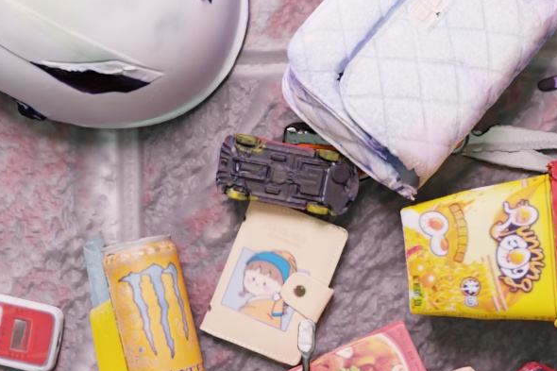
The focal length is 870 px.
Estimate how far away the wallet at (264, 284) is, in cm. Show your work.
Endpoints: (305, 213), (250, 350)
Real size ≈ 11.4 cm
Apparent size = sqrt((305 - 250)^2 + (350 - 213)^2) = 148 px
Distance from the camera = focal length * real size / apparent size = 870 * 11.4 / 148 = 67.0 cm
